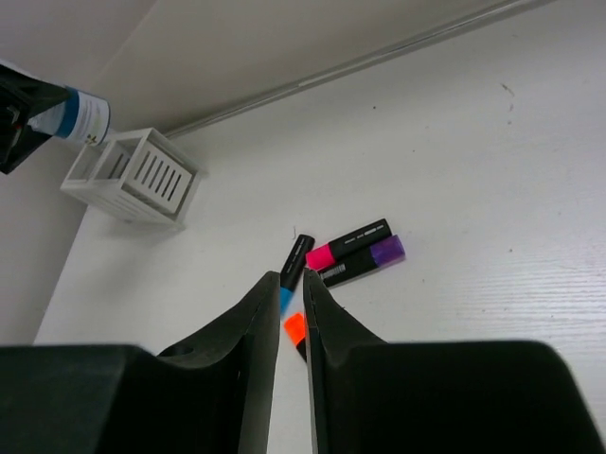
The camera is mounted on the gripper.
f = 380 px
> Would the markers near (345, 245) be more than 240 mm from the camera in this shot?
Yep
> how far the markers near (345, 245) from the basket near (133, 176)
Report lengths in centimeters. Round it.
33
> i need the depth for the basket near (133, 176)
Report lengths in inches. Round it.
21
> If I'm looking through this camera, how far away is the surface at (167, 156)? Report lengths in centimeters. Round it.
59
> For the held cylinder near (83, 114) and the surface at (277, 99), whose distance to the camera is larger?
surface at (277, 99)
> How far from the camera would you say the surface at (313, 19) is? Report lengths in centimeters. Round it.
55
